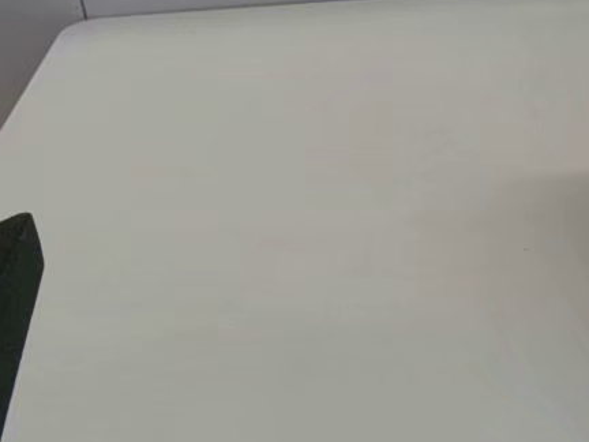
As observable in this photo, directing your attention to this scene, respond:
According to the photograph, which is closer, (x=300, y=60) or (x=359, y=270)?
(x=359, y=270)

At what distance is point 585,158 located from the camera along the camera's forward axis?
1.668ft

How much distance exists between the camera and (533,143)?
1.725 feet

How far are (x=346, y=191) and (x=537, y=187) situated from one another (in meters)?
0.11

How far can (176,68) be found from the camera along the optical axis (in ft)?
2.11

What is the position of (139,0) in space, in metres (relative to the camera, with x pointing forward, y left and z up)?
(0.722, 0.124, 0.176)

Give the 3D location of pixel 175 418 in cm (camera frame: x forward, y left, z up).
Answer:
(37.9, 5.1, -8.6)

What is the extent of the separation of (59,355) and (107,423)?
0.05 metres

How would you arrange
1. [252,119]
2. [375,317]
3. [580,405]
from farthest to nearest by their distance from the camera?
[252,119], [375,317], [580,405]

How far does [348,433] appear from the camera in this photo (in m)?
0.36

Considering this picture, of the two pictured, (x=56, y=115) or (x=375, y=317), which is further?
(x=56, y=115)

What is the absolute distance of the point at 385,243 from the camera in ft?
1.52

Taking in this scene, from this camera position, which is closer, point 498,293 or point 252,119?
point 498,293

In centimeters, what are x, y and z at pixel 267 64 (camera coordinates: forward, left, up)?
(63.5, 1.8, 11.0)

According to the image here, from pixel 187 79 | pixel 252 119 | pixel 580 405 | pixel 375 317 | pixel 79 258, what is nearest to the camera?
pixel 580 405

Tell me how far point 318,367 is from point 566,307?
0.12 m

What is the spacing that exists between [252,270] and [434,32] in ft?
0.94

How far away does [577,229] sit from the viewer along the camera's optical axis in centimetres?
45.8

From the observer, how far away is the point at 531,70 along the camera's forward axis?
23.48 inches

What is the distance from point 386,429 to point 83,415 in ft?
0.43

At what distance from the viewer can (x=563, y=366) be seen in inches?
15.07

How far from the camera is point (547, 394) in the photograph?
37.0 cm

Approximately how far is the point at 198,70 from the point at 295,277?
243 mm
